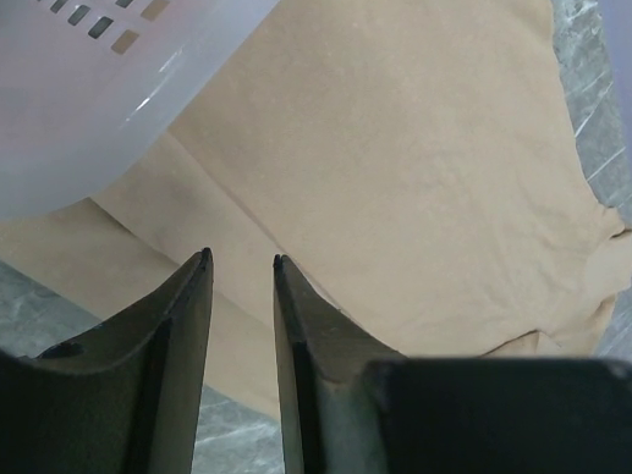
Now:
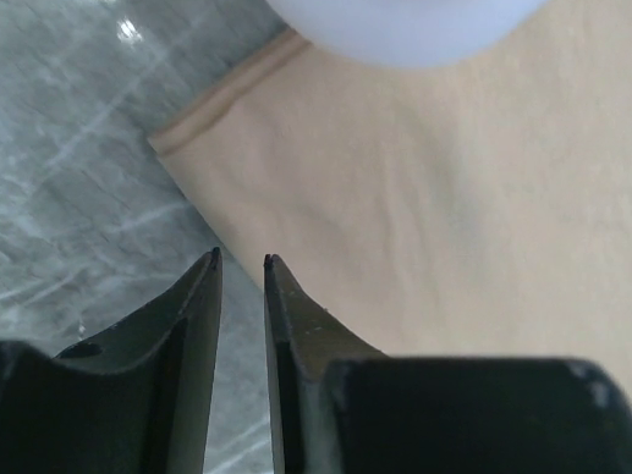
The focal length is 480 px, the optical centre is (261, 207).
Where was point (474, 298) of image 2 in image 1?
[314, 271]
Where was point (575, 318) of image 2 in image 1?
[416, 265]
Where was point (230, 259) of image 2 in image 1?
[56, 296]
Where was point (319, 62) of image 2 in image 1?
hidden
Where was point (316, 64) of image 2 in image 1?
hidden
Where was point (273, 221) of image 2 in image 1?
[91, 253]
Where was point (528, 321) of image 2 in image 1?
[372, 278]
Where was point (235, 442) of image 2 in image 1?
hidden
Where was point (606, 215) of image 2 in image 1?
[427, 175]
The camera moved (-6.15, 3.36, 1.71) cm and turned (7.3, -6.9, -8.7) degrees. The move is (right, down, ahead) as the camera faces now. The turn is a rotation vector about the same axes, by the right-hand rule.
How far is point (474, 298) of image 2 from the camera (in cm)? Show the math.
Same point in image 1: (314, 271)
Lens distortion: small
Corrected for the turn = (314, 271) rotated by (-7.3, 6.9, 8.7) degrees = (360, 349)
Disparity in x = 360 - 474 = -114 px
Pixels from centre = 360 - 261 = 99 px
Depth = (focal length * move right - pixels from centre * move ahead) / disparity = (480 * (-6.15) - 99 * 1.71) / (-114) = (-2952 - 169.29) / (-114) = -3121.29 / (-114) = 27.4 cm
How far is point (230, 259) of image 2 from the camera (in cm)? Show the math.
Same point in image 1: (56, 296)
Lens distortion: small
Corrected for the turn = (56, 296) rotated by (-7.3, 6.9, 8.7) degrees = (101, 328)
Disparity in x = 101 - 230 = -129 px
Pixels from centre = 101 - 261 = -160 px
Depth = (focal length * move right - pixels from centre * move ahead) / disparity = (480 * (-6.15) - (-160) * 1.71) / (-129) = (-2952 - (-273.6)) / (-129) = -2678.4 / (-129) = 20.8 cm
